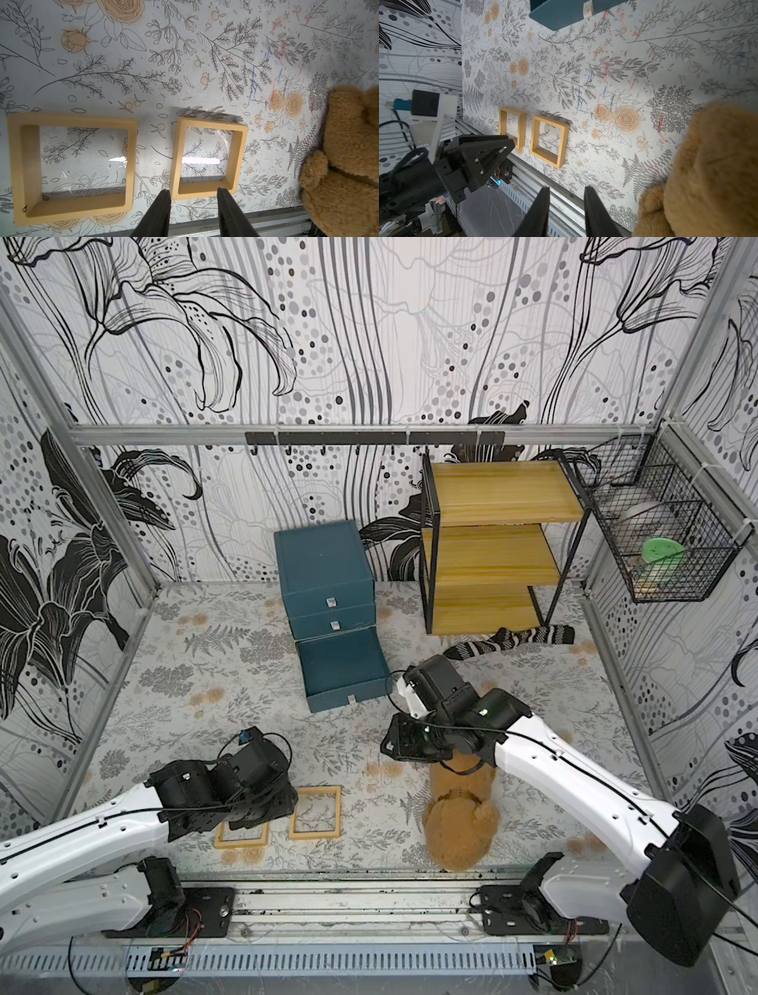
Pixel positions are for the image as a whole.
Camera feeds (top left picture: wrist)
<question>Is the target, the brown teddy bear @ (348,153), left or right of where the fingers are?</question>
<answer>Right</answer>
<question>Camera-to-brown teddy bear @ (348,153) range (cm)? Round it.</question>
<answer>21 cm</answer>
